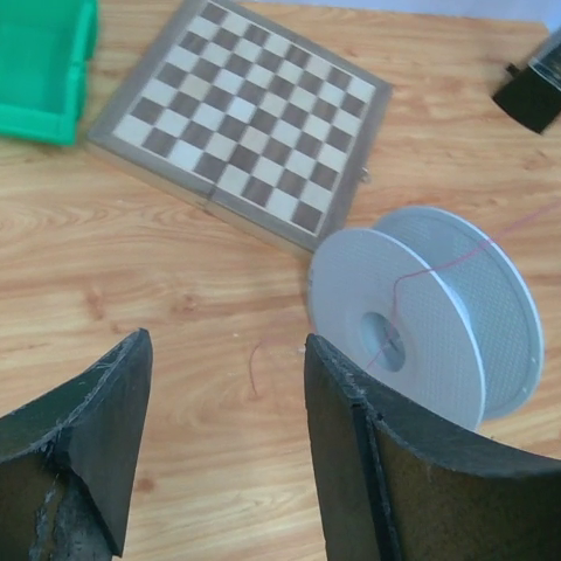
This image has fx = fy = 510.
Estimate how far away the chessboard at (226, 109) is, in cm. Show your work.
True span ≈ 28.9 cm
Opposite edges: (137, 65), (363, 178)
Apparent span = √((363 − 137)² + (178 − 65)²) = 253 px
Distance from the camera = focal length × true span / apparent span = 510 × 28.9 / 253 = 58.3 cm
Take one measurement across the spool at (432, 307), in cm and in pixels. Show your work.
True span ≈ 19.2 cm
Opposite edges: (336, 233), (535, 388)
Apparent span = √((535 − 336)² + (388 − 233)²) = 252 px
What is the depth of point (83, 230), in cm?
50.7
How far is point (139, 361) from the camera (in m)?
0.125
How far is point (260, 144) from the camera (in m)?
0.570
